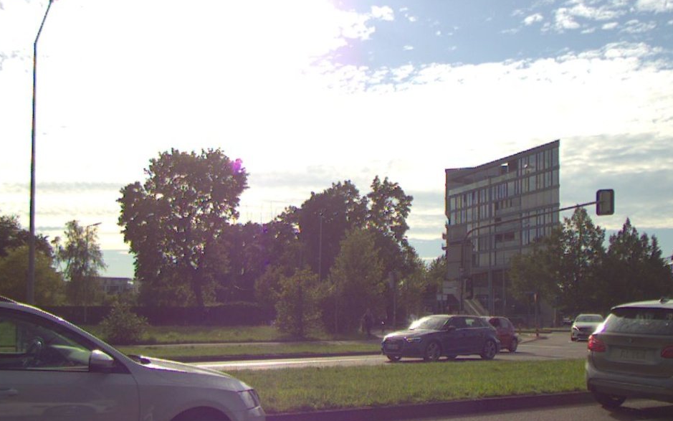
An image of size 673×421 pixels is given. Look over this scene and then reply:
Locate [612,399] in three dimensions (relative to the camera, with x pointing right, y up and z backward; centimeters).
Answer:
(405, -269, -1058)

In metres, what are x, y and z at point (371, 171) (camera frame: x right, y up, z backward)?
(3.76, 3.99, -79.38)

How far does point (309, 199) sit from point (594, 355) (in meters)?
70.5

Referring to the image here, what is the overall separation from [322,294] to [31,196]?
21.3 meters

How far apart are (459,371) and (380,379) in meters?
2.50

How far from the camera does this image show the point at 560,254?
82.2 metres

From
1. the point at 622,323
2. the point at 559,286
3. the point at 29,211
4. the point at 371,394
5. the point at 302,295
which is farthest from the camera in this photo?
the point at 559,286

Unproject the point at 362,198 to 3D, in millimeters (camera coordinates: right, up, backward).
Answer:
(2687, 1141, -78013)

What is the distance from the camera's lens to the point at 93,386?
15.0 feet

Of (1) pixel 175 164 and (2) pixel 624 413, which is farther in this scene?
(1) pixel 175 164

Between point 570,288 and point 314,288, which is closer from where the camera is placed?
point 314,288

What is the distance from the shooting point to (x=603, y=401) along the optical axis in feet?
33.8

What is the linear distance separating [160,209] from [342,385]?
70.6 meters

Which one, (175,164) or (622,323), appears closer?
(622,323)

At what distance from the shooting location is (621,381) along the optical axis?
935 cm

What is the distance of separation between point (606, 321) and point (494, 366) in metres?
4.12

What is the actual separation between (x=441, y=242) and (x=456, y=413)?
1048 inches

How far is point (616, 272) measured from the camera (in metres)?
79.4

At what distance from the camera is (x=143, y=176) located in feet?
258

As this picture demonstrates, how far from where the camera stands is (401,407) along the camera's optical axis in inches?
352

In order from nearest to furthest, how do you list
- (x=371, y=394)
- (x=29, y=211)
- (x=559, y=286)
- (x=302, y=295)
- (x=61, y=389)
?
(x=61, y=389)
(x=371, y=394)
(x=29, y=211)
(x=302, y=295)
(x=559, y=286)

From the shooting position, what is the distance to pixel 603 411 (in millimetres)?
9543

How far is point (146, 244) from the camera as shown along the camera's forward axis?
78194mm
